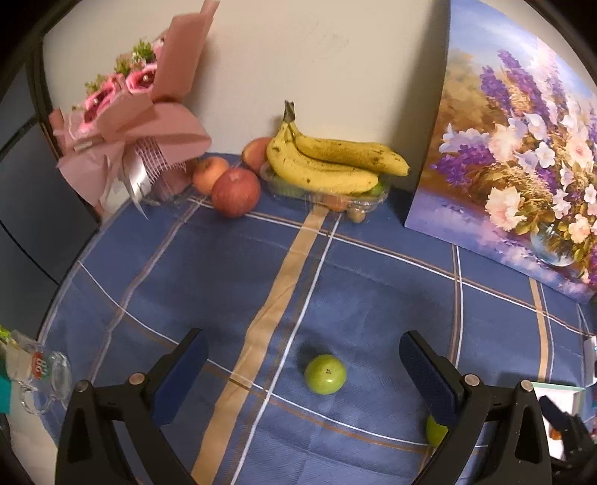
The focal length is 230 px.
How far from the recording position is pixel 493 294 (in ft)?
0.837

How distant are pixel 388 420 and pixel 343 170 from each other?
1.062 ft

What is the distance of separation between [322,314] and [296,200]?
0.193 m

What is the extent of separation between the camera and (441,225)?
30.1cm

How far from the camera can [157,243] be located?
31.4 centimetres

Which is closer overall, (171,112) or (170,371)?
(170,371)

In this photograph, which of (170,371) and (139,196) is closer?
(170,371)

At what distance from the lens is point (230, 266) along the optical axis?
289mm

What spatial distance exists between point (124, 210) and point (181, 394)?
1.533ft

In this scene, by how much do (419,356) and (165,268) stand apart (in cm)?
32.0

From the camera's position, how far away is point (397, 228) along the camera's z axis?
0.328 metres

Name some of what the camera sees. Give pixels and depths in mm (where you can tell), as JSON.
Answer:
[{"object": "flower painting", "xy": [522, 149]}, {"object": "clear plastic punnet", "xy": [335, 199]}, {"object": "pink bouquet", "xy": [127, 123]}, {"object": "glass mug", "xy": [41, 376]}, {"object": "small green fruit", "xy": [325, 374], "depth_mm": 177}]

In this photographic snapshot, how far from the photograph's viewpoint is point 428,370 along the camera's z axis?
0.246 feet

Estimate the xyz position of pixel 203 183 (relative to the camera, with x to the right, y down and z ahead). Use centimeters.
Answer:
(-15.8, -12.5, 32.8)

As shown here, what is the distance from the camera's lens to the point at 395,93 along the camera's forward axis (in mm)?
251

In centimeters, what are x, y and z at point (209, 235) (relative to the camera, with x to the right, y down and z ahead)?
(-13.7, -3.9, 31.9)

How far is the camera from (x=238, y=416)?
18.7 cm

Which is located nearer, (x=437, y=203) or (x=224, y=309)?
(x=224, y=309)
